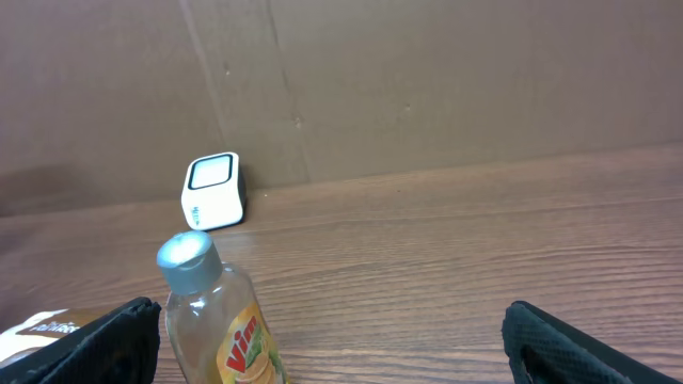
[request] Which of the scanner located at (x=213, y=192) or the bottle located at (x=219, y=319) is the shorter distance from the camera?
[reply] Going with the bottle.
[request] If I'm looking through this camera, how far away is the point at (x=50, y=202)?
[reply] Roughly 79.7cm.
[request] the depth at the point at (x=223, y=286)?
[reply] Roughly 20.3cm.
[request] Where along the depth axis is the point at (x=459, y=241), counting from the camera?
[reply] It's 41.5cm away.
